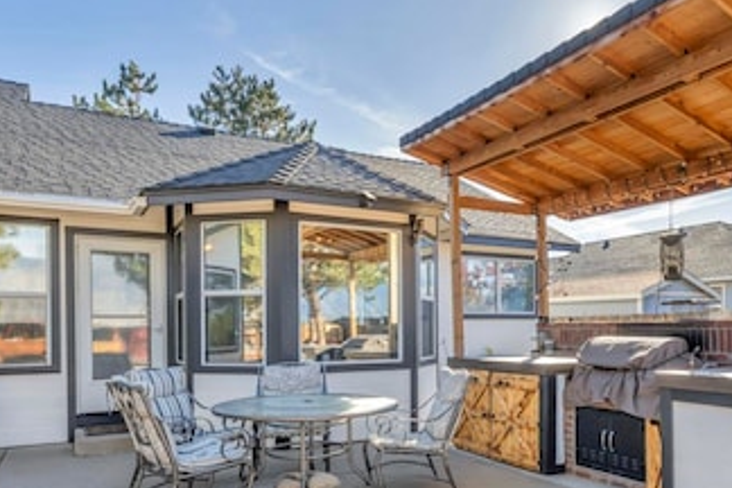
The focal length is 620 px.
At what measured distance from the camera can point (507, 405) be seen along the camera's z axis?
18.7ft

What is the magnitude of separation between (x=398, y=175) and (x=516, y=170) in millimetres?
4502

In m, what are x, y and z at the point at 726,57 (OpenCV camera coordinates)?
(2.22, -1.14, 3.77)

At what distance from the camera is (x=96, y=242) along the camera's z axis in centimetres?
774

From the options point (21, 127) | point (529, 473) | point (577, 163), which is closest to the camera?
point (529, 473)

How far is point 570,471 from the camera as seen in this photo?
512 cm

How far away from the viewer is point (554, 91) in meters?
4.94

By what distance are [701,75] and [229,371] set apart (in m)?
5.09

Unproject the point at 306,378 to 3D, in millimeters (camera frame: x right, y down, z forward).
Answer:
(-562, 1331, 6082)

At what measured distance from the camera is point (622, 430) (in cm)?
465

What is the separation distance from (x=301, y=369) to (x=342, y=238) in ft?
5.77

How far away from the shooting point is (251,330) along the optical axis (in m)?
6.73

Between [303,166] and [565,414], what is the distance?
3860 mm

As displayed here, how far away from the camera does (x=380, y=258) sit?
735 cm

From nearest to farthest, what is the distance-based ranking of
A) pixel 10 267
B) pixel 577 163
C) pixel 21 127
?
pixel 577 163
pixel 10 267
pixel 21 127

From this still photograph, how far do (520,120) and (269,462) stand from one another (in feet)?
13.2

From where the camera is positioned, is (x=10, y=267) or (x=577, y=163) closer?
(x=577, y=163)

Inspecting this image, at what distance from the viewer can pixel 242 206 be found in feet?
22.5

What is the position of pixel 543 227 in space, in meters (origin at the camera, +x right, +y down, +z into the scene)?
(2.11, -0.19, 7.24)

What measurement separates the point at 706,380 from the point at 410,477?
266cm

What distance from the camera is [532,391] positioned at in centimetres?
536

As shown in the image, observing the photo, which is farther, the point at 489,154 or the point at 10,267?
the point at 10,267
